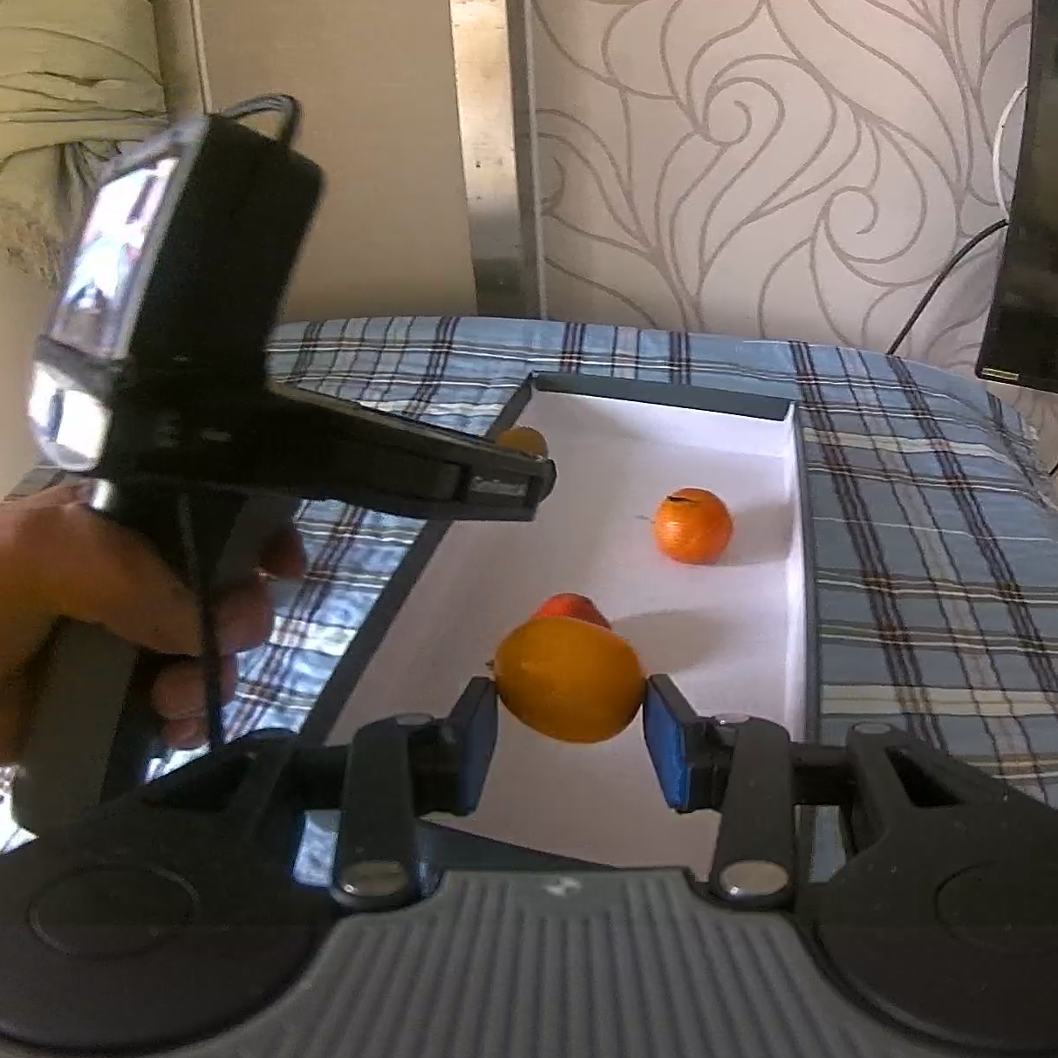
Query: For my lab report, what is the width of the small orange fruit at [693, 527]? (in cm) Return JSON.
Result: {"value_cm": 3.9}
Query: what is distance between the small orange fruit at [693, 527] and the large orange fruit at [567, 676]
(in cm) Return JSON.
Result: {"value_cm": 18.3}
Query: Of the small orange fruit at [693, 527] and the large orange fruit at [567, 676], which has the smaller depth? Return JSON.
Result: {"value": "large orange fruit"}
